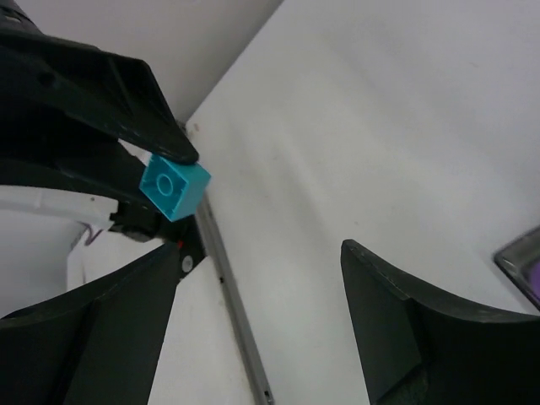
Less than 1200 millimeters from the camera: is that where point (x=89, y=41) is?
Yep.

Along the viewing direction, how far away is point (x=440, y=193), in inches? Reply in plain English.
Relative to the camera, point (x=440, y=193) sits at a depth of 13.7 inches.

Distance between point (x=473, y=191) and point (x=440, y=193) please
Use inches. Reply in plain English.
A straight line from point (x=473, y=191) to point (x=440, y=193) would be 1.2 inches long.

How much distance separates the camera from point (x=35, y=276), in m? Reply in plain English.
Point (x=35, y=276) appears at a camera distance of 1.083 meters.

